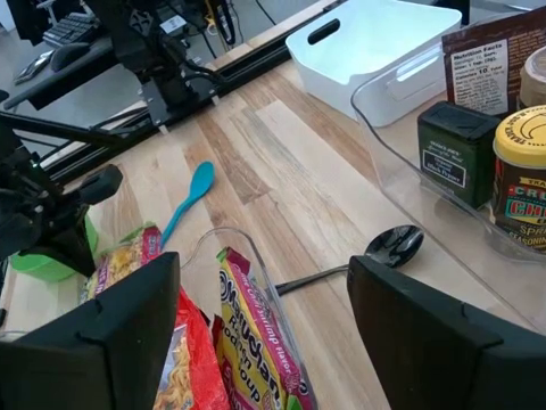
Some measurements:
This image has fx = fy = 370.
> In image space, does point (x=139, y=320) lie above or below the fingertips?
below
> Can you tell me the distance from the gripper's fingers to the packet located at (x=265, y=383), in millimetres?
132 millimetres
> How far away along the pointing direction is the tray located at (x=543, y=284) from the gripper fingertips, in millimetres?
138 millimetres
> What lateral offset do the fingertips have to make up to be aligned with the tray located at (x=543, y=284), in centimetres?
right: 22.0 centimetres
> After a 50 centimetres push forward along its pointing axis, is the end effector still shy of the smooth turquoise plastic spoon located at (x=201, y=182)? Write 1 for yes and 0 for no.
0
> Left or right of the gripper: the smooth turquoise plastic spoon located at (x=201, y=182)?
left
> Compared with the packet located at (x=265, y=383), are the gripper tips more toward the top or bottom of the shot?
top
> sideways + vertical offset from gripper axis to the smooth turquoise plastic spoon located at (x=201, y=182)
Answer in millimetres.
left: 51 millimetres and down: 95 millimetres
